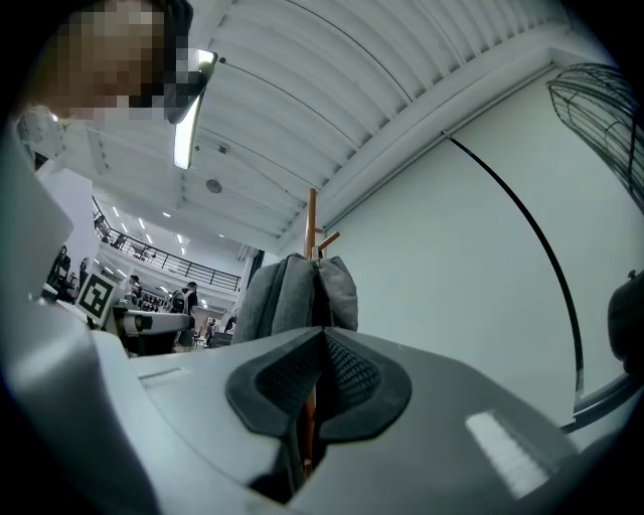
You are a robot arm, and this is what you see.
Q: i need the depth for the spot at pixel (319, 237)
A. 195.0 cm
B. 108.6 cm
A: A
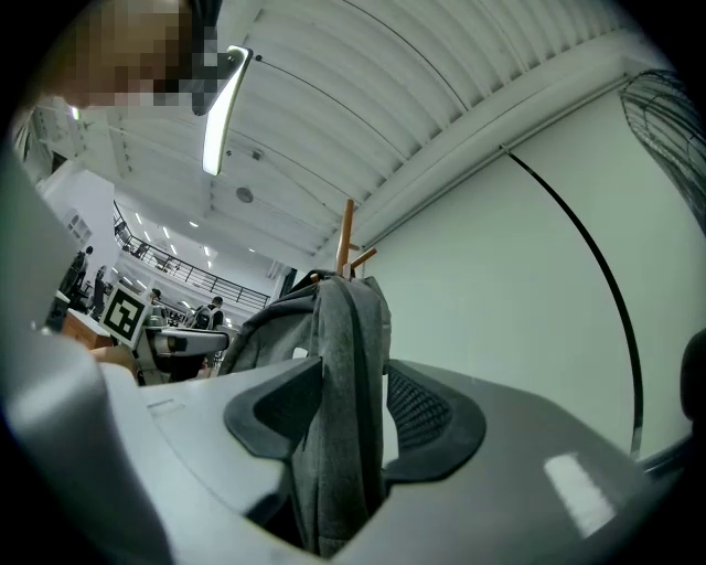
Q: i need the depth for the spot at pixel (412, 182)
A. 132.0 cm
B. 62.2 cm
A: A
